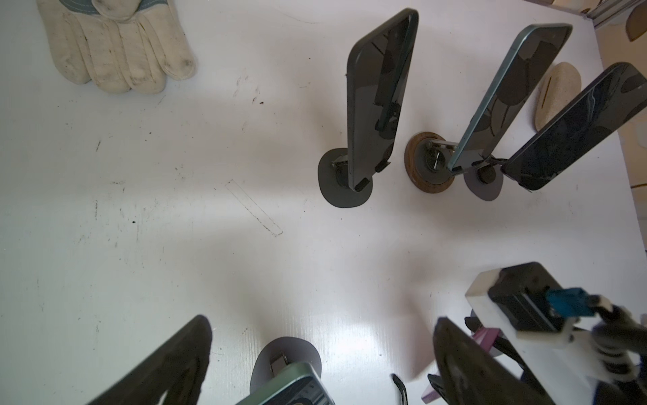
* **EE vertical move in image to aim at the work glove @ <115, 52>:** up
* **the work glove @ <115, 52> side relative to gripper (left/right):** left
* **forward gap from the jaw tips along the tool axis to the work glove @ <115, 52> (millimeters):** 237
